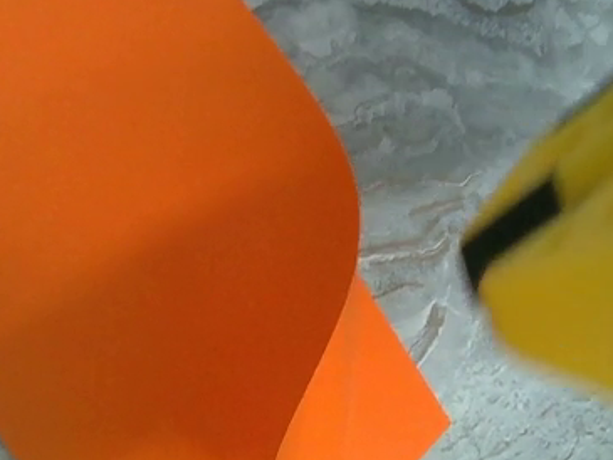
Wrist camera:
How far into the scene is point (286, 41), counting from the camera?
0.185 m.
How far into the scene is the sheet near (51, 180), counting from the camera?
0.142 m.
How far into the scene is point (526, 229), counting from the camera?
0.119 m.
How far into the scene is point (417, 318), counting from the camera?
0.188 m.
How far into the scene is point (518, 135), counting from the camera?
0.226 m.
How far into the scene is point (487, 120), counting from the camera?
0.220 m.
